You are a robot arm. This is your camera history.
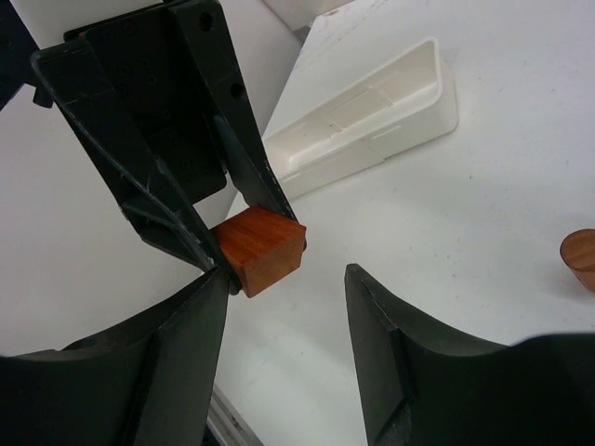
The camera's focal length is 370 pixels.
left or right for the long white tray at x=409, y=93 Right
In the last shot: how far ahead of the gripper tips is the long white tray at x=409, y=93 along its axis 33.0 cm
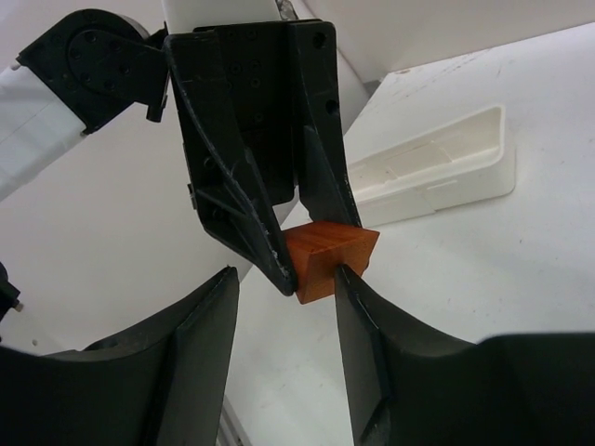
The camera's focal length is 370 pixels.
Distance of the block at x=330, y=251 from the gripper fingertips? 2.2 cm
